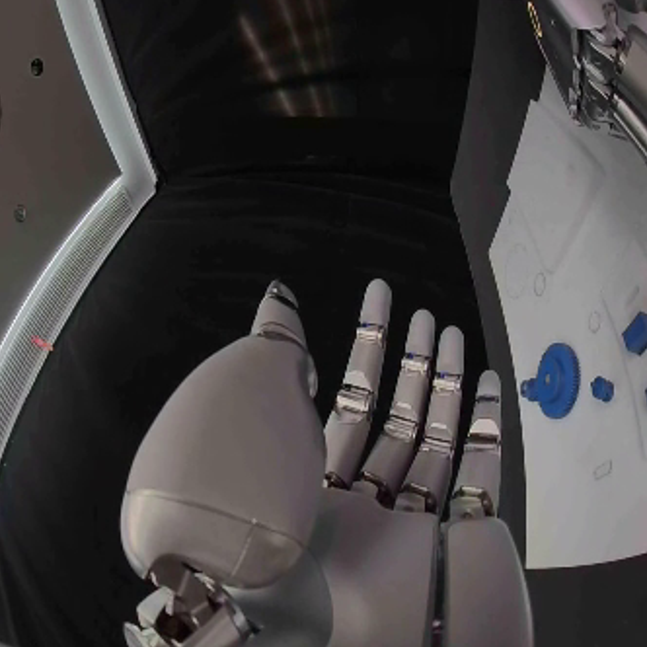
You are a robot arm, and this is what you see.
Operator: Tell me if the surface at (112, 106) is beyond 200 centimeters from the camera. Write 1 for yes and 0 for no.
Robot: 0
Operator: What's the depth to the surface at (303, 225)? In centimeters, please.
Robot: 110.9 centimeters.
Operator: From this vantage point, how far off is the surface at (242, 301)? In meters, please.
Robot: 0.945 meters.
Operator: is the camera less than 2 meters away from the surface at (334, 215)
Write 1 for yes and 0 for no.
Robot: 1
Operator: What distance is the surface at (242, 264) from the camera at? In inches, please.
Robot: 40.9 inches.
